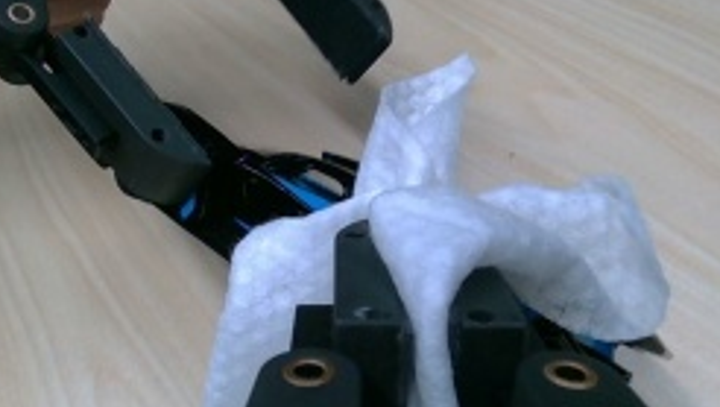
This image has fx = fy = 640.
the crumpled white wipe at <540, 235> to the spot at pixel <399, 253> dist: 2 cm.
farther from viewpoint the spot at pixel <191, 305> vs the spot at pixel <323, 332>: The spot at pixel <191, 305>.
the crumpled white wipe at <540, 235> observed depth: 10 cm.
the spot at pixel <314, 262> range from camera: 10 cm.
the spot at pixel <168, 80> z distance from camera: 29 cm.
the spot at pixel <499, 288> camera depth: 9 cm.
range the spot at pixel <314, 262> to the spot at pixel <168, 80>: 22 cm.
